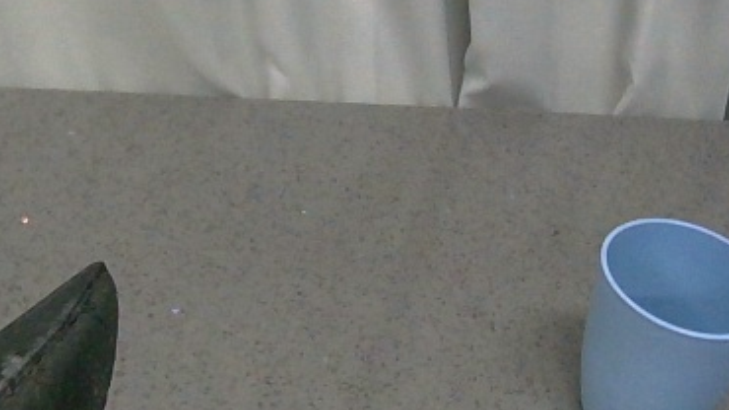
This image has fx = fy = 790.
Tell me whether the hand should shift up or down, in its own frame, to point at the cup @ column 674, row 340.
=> down
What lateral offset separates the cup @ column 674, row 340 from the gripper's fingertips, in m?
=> 0.120 m right
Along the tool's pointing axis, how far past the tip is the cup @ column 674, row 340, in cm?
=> 16.8 cm
